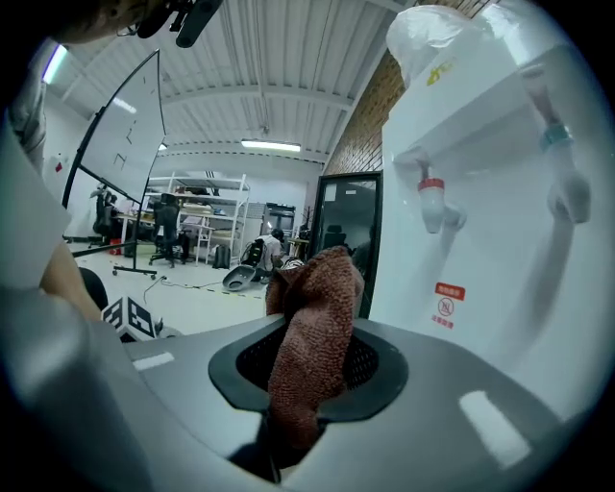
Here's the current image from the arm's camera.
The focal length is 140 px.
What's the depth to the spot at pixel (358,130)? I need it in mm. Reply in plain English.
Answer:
The distance from the camera to the spot at pixel (358,130) is 1339 mm.
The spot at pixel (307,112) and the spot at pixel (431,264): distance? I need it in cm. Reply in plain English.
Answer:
A straight line from the spot at pixel (307,112) to the spot at pixel (431,264) would be 297.1 cm long.
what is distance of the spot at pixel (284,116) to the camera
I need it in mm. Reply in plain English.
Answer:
From the lens, the spot at pixel (284,116) is about 2158 mm away.
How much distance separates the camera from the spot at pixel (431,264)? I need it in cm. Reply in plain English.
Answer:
The z-distance from the camera to the spot at pixel (431,264) is 13.4 cm.
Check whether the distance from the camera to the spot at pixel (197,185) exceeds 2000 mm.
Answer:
Yes.
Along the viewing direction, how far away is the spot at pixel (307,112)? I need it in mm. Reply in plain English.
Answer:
Relative to the camera, the spot at pixel (307,112) sits at a depth of 2039 mm.
